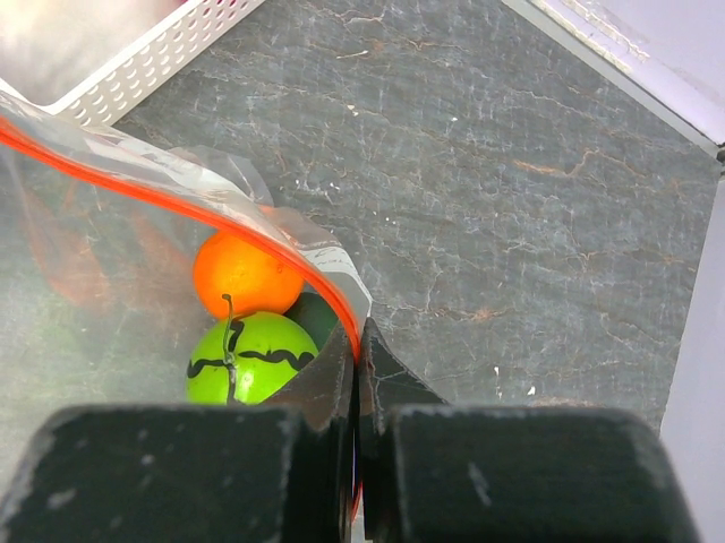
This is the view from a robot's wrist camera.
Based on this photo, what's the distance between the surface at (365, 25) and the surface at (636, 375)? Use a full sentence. The real-world distance between the surface at (365, 25) and the surface at (636, 375) is approximately 47.6cm.
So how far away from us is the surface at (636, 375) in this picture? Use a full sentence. The image puts the surface at (636, 375) at a depth of 49.6cm.
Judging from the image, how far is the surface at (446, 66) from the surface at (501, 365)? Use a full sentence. The actual distance between the surface at (446, 66) and the surface at (501, 365) is close to 31.1cm.
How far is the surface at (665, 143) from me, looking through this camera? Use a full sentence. The surface at (665, 143) appears at a camera distance of 54.7cm.
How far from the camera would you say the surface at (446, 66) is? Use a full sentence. The surface at (446, 66) appears at a camera distance of 45.4cm.
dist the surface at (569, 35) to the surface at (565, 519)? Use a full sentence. The direct distance between the surface at (569, 35) and the surface at (565, 519) works out to 60.9cm.
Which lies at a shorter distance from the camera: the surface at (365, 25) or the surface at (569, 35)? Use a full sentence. Of the surface at (569, 35) and the surface at (365, 25), the one nearer the lens is the surface at (365, 25).
